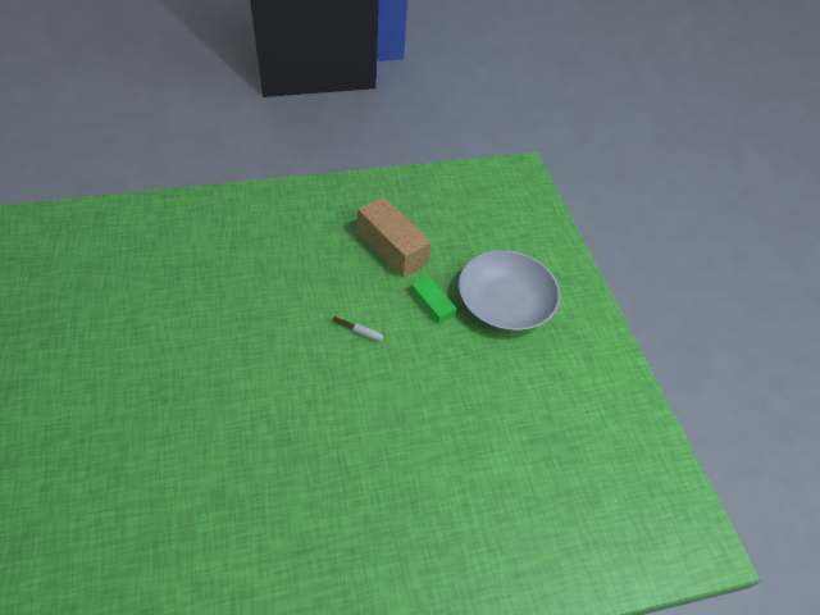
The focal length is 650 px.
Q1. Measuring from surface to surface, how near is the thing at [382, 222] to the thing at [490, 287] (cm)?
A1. 5 centimetres

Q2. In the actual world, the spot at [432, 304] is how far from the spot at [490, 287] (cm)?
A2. 9 centimetres

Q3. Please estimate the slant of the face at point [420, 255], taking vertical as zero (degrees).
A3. 1 deg

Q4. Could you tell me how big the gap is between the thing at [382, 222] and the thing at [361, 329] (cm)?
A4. 10 centimetres

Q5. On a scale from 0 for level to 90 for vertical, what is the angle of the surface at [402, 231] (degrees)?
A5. 0 deg

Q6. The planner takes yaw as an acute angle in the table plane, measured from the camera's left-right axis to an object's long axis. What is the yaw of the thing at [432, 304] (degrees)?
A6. 56 deg

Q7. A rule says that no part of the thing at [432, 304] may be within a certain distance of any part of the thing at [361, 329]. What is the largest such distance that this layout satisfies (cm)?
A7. 7 centimetres

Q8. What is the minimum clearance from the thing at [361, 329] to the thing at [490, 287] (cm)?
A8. 11 centimetres

